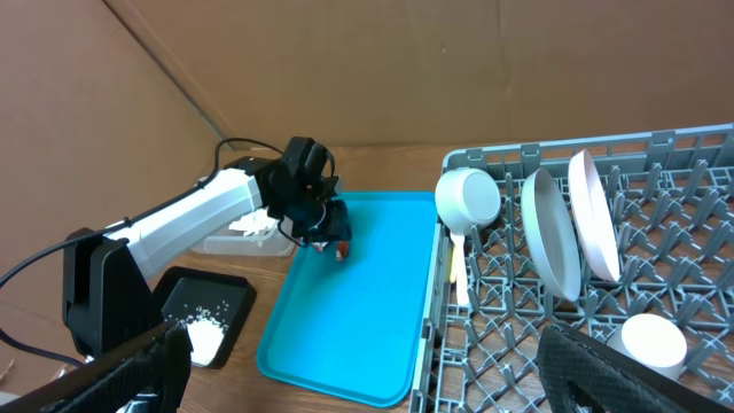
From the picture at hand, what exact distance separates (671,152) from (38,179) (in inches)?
47.88

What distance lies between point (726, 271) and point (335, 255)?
0.611 m

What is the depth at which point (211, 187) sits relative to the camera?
0.484 meters

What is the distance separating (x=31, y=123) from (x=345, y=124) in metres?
0.681

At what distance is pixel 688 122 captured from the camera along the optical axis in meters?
0.631

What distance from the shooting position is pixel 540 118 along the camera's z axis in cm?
72.4

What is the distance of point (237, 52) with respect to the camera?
2.812 feet

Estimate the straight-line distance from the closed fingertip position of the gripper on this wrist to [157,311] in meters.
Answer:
0.395

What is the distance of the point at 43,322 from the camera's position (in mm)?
826

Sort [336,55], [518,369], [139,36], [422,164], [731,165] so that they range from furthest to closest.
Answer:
1. [139,36]
2. [422,164]
3. [336,55]
4. [731,165]
5. [518,369]

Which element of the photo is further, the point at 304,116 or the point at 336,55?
the point at 304,116

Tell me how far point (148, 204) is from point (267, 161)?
678 millimetres

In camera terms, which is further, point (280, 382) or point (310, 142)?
point (280, 382)

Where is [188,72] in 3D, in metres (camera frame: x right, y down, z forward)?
(-0.468, -0.354, 0.990)

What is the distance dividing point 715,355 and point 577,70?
1.481ft

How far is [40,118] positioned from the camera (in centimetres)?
80.1

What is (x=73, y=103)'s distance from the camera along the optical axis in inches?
33.76

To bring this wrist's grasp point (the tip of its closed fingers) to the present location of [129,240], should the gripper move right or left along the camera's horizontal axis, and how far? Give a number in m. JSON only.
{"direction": "left", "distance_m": 0.247}

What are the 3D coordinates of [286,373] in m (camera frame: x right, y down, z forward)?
(-0.138, 0.301, 0.661)

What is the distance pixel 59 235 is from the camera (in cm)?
84.3

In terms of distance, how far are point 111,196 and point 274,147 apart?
44.4cm

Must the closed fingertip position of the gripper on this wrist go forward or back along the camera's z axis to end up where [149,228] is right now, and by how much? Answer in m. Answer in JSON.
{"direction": "forward", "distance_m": 0.316}

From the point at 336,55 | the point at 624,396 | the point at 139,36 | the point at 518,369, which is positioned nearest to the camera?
the point at 624,396

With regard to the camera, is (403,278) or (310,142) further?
(403,278)

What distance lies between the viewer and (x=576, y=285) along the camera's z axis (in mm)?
519

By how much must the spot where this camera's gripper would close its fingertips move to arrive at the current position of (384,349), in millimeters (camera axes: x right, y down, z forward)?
(36, 207, 528)

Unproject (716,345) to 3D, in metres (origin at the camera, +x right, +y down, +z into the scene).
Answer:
(0.440, 0.176, 0.460)
